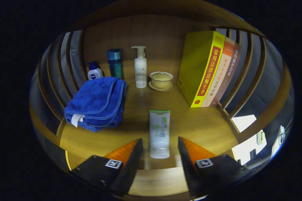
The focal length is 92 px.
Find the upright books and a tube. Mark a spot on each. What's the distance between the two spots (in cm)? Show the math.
Upright books: at (207, 70), depth ≈ 18.9 cm
Tube: at (159, 133), depth ≈ 17.7 cm
Difference across the image ≈ 20.2 cm
Depth difference = 18.9 − 17.7 = 1.2 cm
Straight-line distance = √(difference across the image² + depth difference²) = √(20.2² + 1.2²) = 20.2 cm
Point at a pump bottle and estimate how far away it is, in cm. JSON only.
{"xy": [140, 68], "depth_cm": 29.2}
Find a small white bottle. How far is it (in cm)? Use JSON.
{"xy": [94, 73], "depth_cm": 26.3}
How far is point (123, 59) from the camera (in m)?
0.289
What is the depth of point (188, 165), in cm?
7.2
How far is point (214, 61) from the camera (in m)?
0.171
